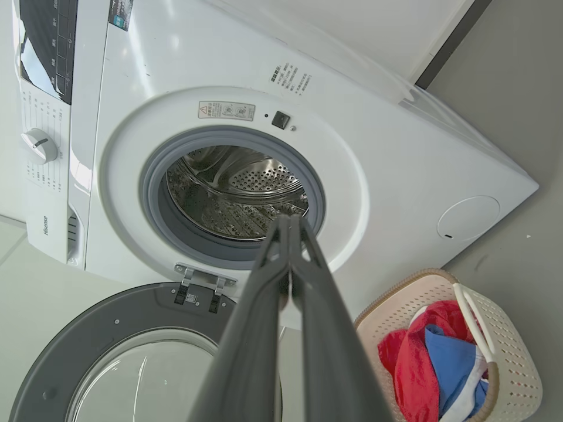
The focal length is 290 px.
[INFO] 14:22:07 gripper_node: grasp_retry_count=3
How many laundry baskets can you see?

Just one

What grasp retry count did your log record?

3 retries

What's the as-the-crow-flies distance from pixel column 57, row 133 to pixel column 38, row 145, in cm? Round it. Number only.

3

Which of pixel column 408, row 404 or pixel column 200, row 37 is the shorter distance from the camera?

pixel column 200, row 37

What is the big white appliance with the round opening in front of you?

It's a front-loading washing machine.

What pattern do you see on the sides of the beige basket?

Rows of small holes

